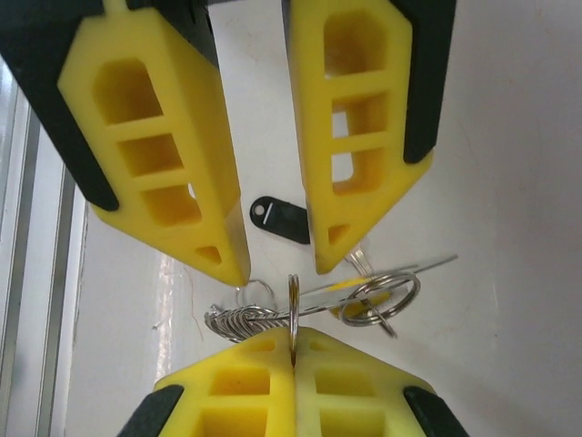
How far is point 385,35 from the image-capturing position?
0.058 m

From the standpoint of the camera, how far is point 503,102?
231 mm

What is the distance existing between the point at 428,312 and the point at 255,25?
22.2cm

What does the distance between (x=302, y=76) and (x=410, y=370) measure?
0.691ft

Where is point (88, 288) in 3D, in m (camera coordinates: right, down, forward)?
(-0.133, 0.046, 0.235)

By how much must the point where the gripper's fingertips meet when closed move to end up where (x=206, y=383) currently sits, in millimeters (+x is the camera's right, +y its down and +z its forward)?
(-16, -4, -29)

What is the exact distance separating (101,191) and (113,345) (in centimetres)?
20.0

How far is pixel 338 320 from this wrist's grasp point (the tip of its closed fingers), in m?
0.137

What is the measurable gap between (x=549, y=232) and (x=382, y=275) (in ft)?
0.356

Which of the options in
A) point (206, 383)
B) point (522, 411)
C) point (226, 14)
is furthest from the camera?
point (226, 14)

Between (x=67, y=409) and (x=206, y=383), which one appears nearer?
(x=206, y=383)

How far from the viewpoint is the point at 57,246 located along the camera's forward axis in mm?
239

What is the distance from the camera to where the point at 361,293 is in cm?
22.3

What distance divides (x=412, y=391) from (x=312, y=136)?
0.048 meters

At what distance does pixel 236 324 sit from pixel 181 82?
180 mm

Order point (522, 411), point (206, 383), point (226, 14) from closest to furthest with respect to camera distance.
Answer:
point (206, 383) → point (522, 411) → point (226, 14)

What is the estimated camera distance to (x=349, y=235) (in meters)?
0.079

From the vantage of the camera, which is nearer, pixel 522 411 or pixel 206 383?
pixel 206 383

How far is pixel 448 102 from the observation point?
233 mm

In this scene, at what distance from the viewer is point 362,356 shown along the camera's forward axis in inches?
2.93

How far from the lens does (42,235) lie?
240 millimetres

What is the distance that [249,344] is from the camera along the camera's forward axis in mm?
80

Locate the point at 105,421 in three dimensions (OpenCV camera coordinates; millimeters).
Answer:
(-117, 130, 227)

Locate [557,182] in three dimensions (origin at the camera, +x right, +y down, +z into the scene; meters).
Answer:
(0.171, -0.023, 0.225)

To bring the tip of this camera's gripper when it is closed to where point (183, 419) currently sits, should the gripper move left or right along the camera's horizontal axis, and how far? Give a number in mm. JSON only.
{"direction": "left", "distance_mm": 18}

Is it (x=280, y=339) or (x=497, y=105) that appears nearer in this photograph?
(x=280, y=339)

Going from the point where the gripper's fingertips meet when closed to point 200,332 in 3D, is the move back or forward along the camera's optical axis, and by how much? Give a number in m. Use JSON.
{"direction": "forward", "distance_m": 0.134}
